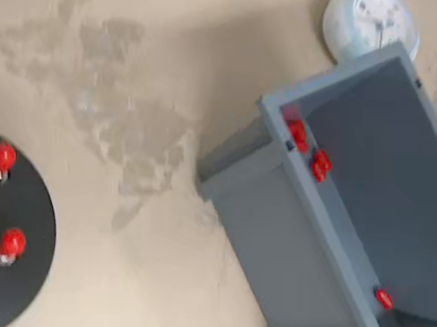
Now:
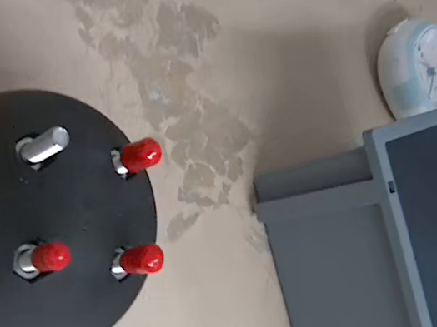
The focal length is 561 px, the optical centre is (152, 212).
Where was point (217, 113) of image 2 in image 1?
[151, 109]
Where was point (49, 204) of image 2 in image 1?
out of view
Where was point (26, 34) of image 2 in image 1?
out of view
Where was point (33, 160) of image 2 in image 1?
out of view
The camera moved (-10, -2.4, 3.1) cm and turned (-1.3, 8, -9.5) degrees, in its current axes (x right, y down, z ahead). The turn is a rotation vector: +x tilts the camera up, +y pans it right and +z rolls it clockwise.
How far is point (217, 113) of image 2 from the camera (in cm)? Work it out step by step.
Match in image 1: (151, 109)
Lens distortion: small, but non-square pixels can throw off triangulation
Depth by eye ≈ 42.8 cm
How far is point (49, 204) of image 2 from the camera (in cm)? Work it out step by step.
Match in image 1: out of view, so can't triangulate
Depth by eye ≈ 21.4 cm
